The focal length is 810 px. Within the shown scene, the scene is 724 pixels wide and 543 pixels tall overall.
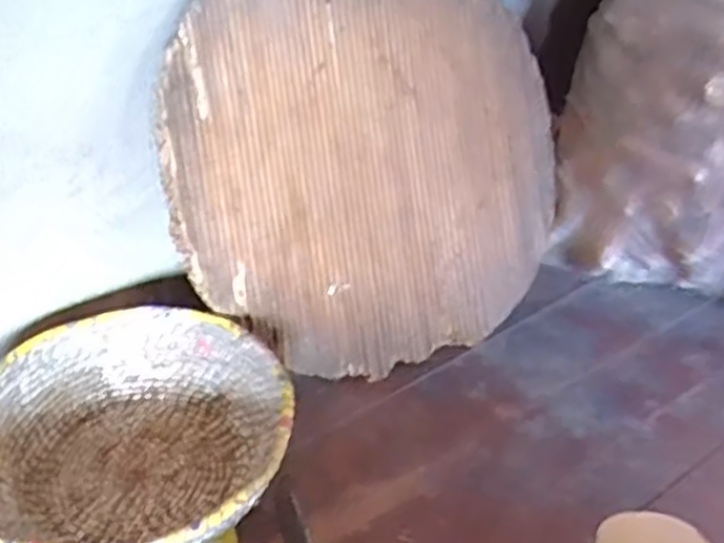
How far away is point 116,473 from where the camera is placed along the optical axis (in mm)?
650

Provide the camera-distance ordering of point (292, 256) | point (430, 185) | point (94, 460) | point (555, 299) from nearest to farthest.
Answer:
point (94, 460), point (292, 256), point (430, 185), point (555, 299)

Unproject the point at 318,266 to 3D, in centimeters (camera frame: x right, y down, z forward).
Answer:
(-4.0, -0.5, 75.0)

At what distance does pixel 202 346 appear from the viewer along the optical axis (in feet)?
2.311

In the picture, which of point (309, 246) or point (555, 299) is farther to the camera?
point (555, 299)

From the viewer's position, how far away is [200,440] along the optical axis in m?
0.678

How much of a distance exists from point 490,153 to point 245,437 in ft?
1.312

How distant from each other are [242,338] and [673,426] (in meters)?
0.397

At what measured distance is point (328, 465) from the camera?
0.681m

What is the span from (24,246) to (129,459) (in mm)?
203

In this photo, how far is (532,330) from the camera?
0.877 meters

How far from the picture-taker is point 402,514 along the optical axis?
64.9 cm

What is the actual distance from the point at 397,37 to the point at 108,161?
298 millimetres

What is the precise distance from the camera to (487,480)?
67.8cm

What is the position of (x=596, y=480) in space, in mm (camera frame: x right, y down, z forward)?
(193, 173, 683)

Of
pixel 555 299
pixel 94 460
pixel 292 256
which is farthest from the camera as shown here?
pixel 555 299

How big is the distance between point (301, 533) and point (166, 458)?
0.419ft

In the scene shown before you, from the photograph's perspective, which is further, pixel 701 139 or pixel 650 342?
pixel 650 342

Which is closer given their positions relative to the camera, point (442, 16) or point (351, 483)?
point (351, 483)

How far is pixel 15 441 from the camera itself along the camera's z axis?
644 millimetres

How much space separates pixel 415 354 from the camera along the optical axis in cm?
80.9

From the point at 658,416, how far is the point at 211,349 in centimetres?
41.4

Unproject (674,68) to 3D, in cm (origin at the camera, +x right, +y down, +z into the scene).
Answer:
(32.4, -21.1, 85.4)
